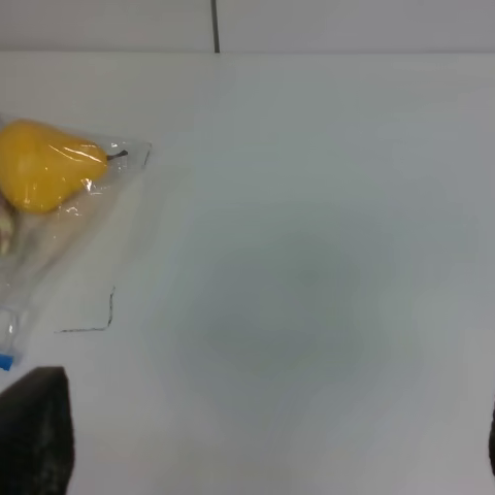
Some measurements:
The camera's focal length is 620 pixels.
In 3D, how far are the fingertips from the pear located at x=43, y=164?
44.5cm

